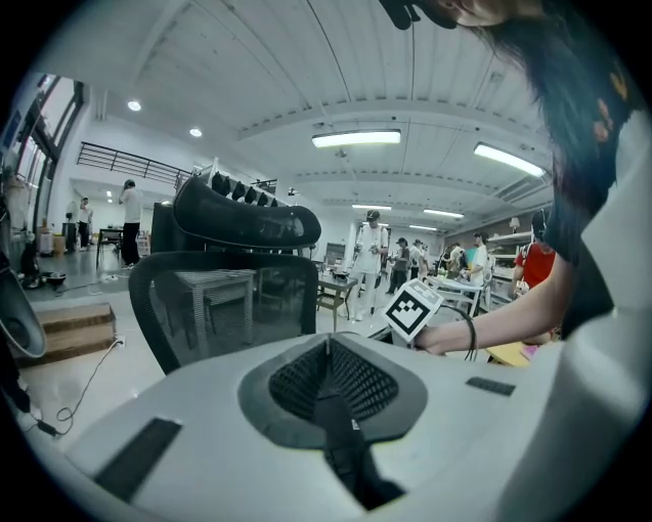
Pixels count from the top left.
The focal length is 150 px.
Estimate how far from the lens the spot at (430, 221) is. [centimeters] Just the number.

438.1

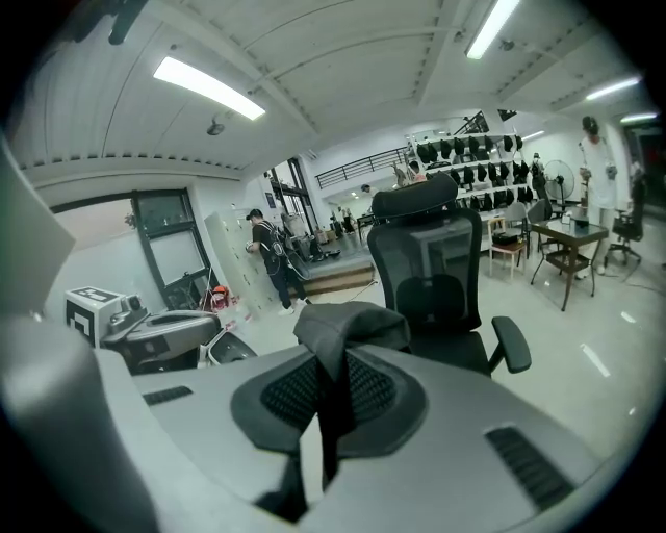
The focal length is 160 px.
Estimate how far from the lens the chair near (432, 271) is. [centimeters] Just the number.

64.5

